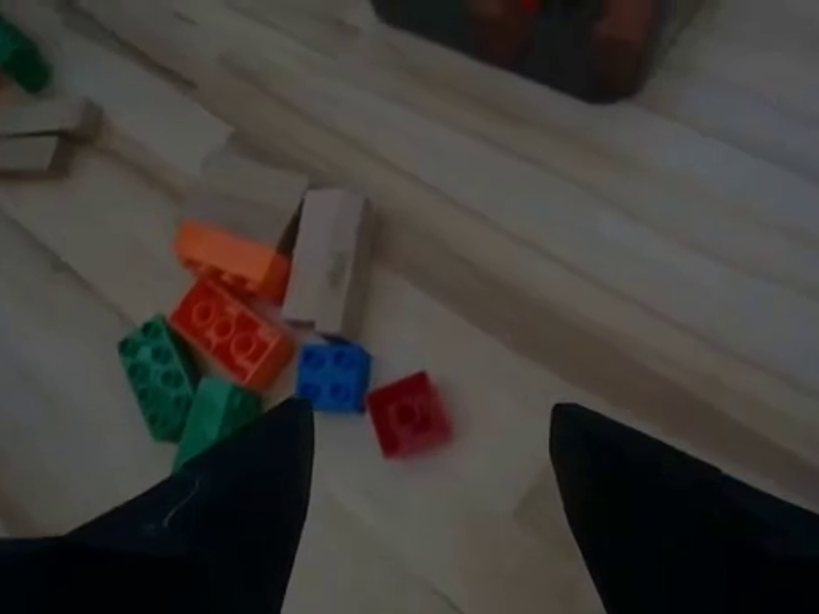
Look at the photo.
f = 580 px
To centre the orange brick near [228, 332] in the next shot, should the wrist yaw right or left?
left

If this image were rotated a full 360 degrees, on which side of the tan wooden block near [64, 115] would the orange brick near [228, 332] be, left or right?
right

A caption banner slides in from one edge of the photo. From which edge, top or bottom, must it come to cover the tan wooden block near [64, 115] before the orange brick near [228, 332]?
top

